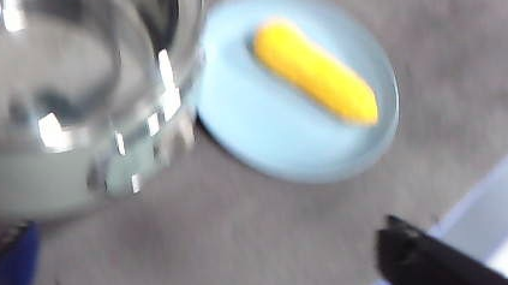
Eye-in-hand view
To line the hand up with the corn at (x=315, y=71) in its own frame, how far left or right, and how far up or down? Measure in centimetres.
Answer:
Right: 9.3 cm, then down: 5.2 cm
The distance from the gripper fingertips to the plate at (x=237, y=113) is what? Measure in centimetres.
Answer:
~34.9 cm
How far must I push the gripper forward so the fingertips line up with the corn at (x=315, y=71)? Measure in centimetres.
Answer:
~35.3 cm
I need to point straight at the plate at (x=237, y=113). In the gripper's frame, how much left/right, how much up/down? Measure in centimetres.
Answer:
Right: 2.4 cm, then down: 8.6 cm
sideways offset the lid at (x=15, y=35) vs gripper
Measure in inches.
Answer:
Left: 6.3 in
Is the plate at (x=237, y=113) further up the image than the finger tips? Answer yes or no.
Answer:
Yes
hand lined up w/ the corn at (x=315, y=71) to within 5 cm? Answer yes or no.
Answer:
No
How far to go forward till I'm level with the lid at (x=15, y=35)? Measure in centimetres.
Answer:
~32.9 cm
